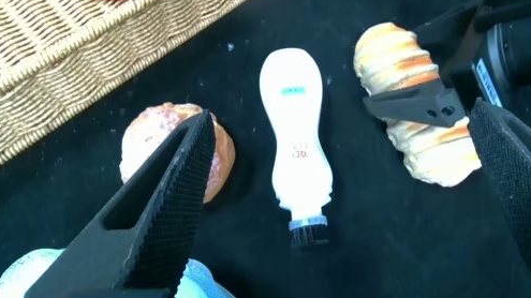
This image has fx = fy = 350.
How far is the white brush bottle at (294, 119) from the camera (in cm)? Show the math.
Physical span: about 14.7 cm
Edge pixels: (286, 48), (310, 243)
Span in pixels = sqrt((310 - 286)^2 + (243 - 48)^2) = 196 px
Depth = focal length * physical span / span in pixels = 350 * 14.7 / 196 = 26.2 cm
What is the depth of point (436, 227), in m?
0.27
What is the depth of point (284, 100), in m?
0.26
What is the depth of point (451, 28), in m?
0.29
